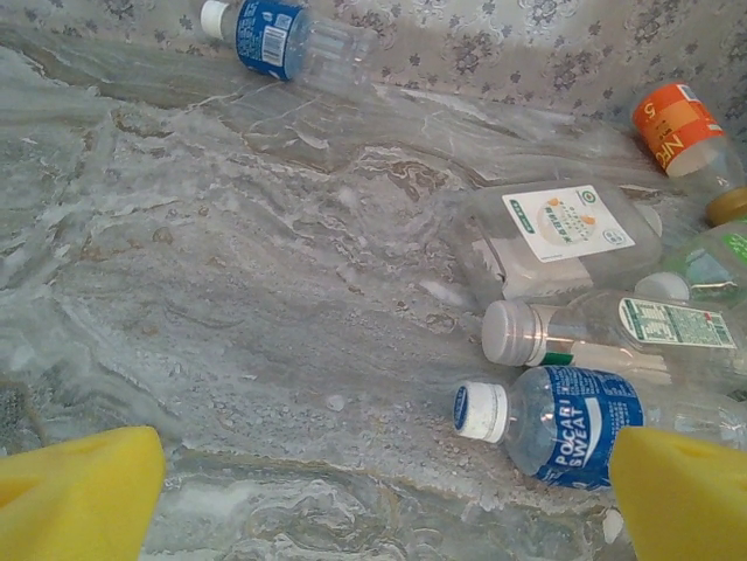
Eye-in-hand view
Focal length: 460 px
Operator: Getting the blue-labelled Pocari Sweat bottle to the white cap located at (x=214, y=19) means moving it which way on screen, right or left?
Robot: left
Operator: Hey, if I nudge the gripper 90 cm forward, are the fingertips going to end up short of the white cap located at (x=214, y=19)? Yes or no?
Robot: no
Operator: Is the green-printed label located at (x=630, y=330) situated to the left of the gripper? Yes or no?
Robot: no
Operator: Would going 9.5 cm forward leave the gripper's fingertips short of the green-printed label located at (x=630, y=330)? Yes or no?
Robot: yes
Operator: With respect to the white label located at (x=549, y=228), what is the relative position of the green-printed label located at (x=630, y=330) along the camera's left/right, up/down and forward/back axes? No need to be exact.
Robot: 3 cm right, 7 cm down and 5 cm back
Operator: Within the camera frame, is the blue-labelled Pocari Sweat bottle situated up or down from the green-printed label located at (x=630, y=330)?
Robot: down
